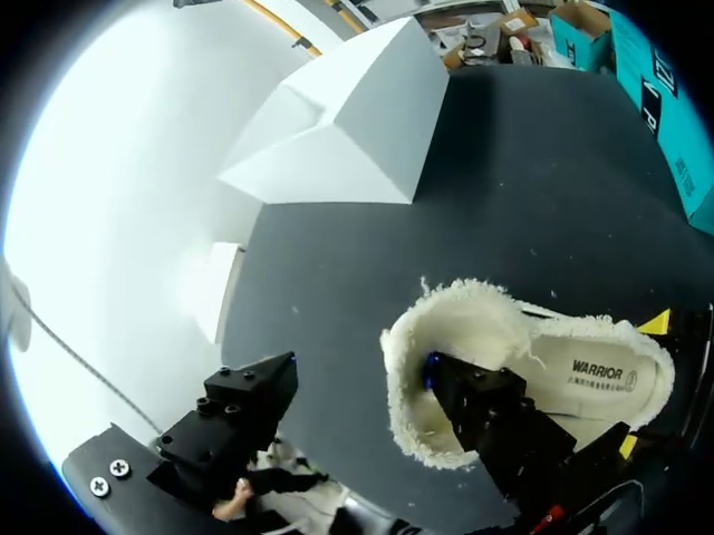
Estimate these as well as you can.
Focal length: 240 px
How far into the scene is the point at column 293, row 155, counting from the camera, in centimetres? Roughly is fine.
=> 23cm.
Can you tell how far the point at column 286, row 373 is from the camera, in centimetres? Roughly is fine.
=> 9cm.
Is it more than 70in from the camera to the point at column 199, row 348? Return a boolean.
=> False
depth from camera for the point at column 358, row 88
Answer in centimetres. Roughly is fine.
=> 16cm.
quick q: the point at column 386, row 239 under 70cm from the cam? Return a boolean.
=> True
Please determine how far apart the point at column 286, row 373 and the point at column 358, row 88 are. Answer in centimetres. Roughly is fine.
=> 22cm.
